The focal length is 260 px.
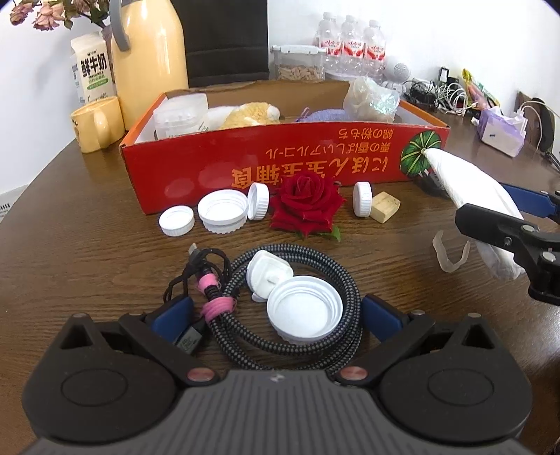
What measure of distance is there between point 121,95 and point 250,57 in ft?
0.90

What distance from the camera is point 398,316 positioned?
101mm

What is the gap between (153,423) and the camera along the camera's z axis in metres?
0.04

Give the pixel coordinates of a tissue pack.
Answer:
[501, 128]

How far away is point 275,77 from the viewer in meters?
0.51

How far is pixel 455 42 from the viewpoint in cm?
51.9

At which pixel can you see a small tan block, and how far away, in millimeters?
[385,207], 211 millimeters

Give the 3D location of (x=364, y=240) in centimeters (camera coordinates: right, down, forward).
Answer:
(6.8, 0.5, 19.9)

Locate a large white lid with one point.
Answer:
[303, 312]

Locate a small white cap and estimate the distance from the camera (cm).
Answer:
[268,273], 15.3 cm

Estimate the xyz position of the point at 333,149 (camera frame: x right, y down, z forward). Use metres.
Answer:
(0.048, -0.074, 0.217)

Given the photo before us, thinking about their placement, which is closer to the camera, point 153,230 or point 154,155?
point 154,155

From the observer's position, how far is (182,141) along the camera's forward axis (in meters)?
0.18

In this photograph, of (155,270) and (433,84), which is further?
(433,84)

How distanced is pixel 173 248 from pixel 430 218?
0.756ft

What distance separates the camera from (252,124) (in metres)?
0.24

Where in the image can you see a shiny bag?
(371,98)

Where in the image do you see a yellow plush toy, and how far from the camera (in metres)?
(250,114), 0.263 metres

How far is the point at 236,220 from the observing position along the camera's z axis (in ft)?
0.64

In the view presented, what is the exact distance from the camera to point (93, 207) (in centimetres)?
23.4

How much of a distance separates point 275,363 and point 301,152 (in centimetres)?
16.3

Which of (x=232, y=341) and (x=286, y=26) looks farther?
(x=286, y=26)

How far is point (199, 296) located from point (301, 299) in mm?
66
